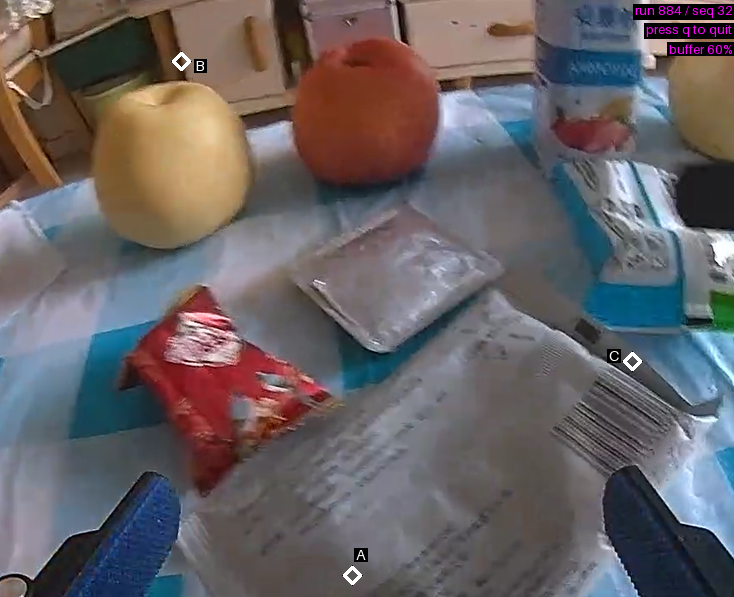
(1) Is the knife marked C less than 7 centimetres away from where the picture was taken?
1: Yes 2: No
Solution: 2
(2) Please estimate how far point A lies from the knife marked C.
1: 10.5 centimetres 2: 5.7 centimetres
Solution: 1
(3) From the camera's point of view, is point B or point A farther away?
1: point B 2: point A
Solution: 1
